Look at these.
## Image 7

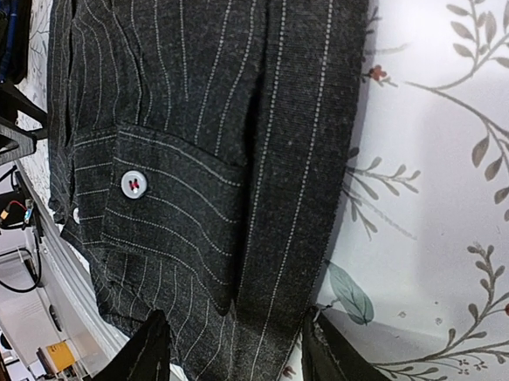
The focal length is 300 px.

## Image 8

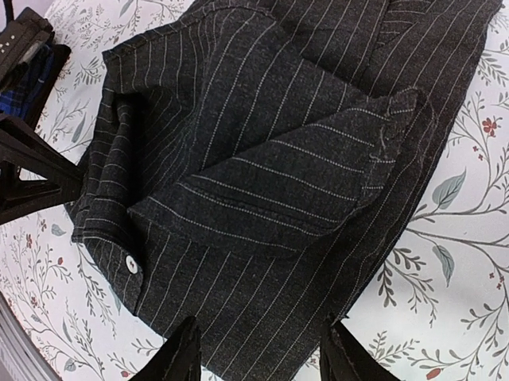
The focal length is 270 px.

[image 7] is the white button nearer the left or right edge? Left.
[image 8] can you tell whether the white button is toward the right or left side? Left.
